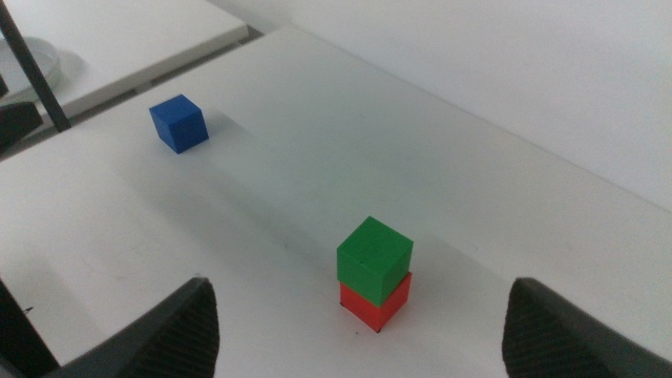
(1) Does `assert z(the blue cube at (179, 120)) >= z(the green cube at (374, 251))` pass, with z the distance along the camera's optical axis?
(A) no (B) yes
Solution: (B) yes
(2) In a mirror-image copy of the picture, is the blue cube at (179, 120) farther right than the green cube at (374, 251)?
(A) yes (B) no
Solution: (A) yes
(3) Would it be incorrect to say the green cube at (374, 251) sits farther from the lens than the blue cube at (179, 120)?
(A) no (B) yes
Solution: (B) yes
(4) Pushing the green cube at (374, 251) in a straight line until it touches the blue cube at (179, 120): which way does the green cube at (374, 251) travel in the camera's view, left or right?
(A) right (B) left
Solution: (B) left
